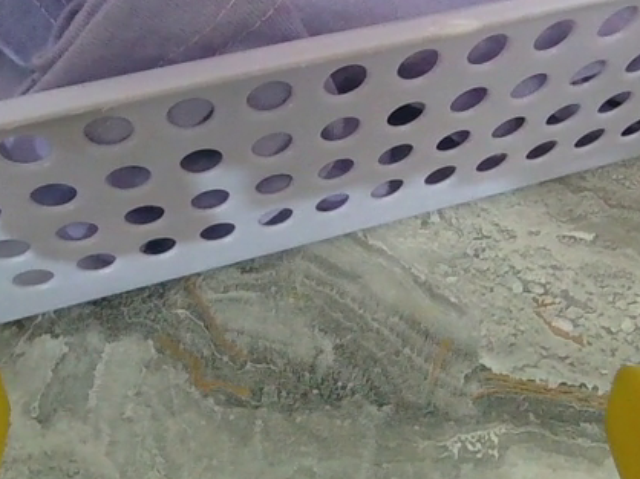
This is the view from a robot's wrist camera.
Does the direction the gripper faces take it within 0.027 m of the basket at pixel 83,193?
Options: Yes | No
No
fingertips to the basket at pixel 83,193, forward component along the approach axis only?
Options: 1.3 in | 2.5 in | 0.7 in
1.3 in
